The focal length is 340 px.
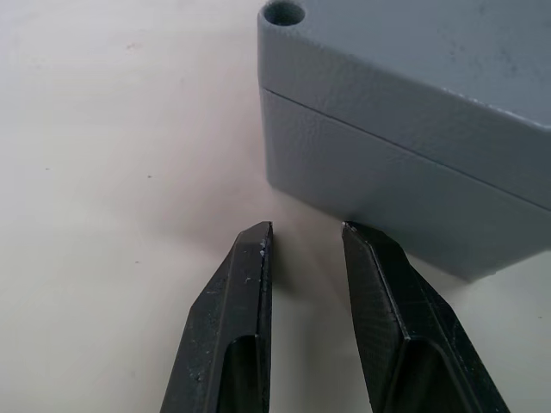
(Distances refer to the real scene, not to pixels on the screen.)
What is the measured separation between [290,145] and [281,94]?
0.051 feet

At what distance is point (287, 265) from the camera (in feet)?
0.316

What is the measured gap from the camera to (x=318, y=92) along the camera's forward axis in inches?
2.41

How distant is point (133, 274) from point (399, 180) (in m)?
0.073

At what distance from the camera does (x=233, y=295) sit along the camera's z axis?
2.55 inches

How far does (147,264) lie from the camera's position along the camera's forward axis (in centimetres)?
9.4

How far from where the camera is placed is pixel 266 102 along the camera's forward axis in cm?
6.9

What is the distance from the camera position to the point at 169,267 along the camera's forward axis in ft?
0.308

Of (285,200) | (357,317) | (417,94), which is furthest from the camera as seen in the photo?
(285,200)

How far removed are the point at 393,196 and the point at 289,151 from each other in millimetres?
26

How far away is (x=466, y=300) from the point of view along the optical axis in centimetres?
9.3

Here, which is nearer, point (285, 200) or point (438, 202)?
point (438, 202)

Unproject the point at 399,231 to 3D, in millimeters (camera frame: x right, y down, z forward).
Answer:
(31, 7, 86)

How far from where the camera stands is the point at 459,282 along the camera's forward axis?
94 millimetres

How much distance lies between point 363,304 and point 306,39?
0.054 m

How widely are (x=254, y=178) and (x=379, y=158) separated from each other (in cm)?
5.1

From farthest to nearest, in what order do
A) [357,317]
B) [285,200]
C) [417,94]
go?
[285,200]
[357,317]
[417,94]

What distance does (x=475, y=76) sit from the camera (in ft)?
0.174

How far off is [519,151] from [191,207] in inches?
3.23

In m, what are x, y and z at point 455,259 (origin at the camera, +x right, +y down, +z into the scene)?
(0.046, 0.014, 0.087)

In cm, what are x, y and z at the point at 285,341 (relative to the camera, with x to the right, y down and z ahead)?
(0.2, 3.4, 8.5)

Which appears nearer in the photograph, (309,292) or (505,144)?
(505,144)

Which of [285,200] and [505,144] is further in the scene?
[285,200]
